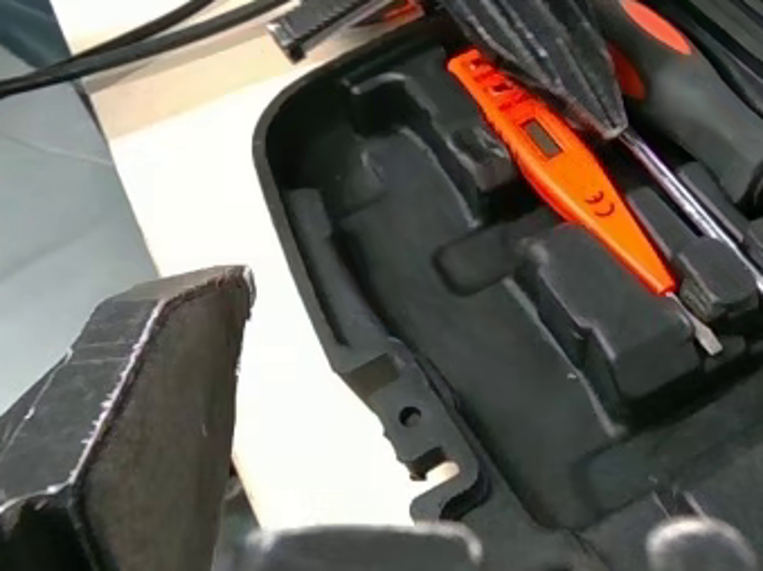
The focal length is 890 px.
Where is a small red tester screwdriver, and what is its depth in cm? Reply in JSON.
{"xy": [568, 174], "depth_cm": 24.0}
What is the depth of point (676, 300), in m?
0.212
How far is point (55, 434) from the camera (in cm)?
6.3
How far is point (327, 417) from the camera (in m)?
0.225
